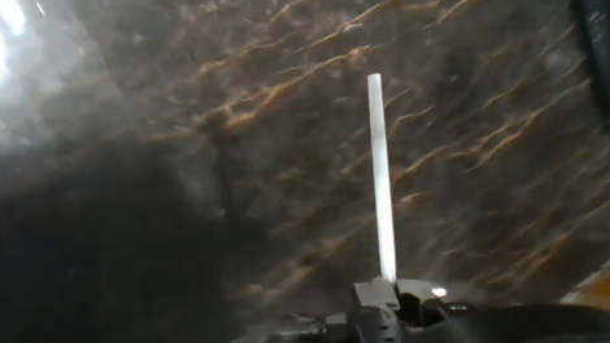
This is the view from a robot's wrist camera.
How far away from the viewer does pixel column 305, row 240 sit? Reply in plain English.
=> Roughly 532 mm from the viewpoint.
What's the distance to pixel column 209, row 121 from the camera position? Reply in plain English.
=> That's 458 mm.
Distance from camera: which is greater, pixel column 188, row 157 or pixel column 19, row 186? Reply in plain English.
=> My answer is pixel column 188, row 157.
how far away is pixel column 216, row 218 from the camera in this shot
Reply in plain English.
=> Approximately 471 mm.
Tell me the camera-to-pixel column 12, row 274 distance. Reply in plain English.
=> Depth: 378 mm.
